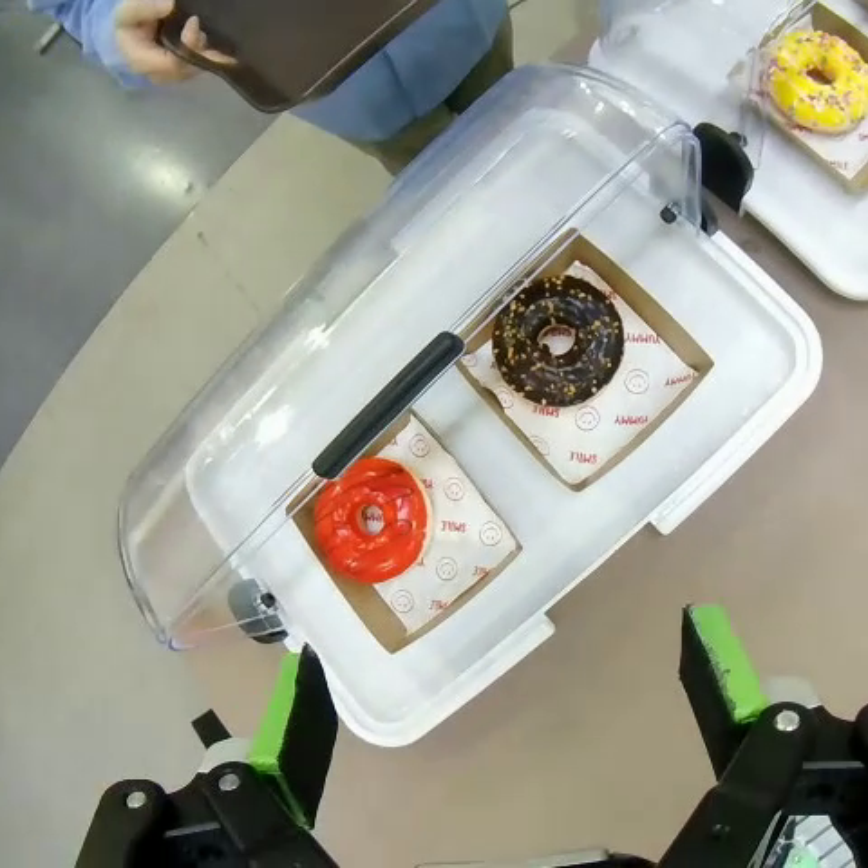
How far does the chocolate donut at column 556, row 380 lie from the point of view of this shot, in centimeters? 44 centimeters
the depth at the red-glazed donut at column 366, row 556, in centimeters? 48 centimeters
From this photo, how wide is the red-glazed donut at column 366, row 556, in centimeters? 9 centimeters
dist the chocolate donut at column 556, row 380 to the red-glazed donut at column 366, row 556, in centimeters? 19 centimeters
